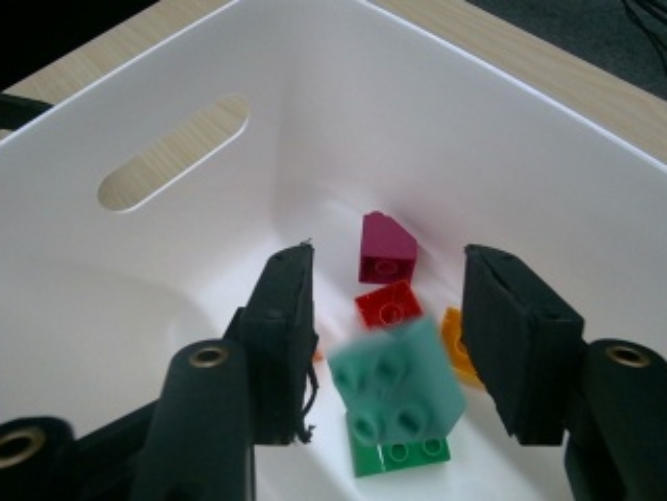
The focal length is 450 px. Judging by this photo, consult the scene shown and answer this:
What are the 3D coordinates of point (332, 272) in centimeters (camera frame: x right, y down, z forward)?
(0.0, 1.4, 28.4)

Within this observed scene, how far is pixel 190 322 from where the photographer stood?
276 mm

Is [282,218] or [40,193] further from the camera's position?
[282,218]

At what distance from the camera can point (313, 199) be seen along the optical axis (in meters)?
0.299

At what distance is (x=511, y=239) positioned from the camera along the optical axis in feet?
0.676

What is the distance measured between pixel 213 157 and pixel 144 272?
7.3 cm

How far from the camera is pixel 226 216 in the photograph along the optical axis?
0.878ft

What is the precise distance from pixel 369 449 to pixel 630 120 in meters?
0.298

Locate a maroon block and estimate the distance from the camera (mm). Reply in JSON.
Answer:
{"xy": [384, 249], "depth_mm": 251}

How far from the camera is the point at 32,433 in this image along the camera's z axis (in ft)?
0.191

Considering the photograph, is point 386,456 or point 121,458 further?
point 386,456

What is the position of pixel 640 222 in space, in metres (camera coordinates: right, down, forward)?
(0.102, -0.009, 0.146)

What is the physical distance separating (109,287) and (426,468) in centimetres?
18.4

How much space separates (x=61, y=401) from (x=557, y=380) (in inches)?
6.03

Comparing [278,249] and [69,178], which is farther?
[278,249]

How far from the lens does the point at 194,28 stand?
0.609 ft

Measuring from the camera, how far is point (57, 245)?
200mm

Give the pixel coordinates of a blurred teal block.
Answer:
[399, 385]

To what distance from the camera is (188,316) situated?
277 millimetres
